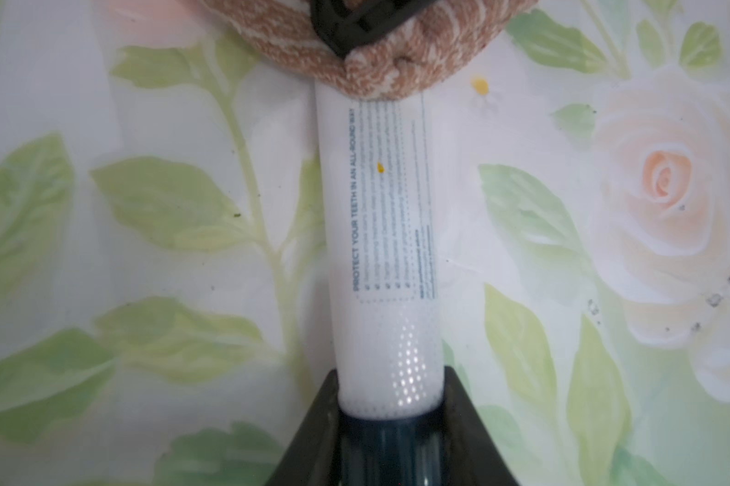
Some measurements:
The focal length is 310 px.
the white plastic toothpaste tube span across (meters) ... 0.033
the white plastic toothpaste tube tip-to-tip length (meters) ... 0.087
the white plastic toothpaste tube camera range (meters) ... 0.100
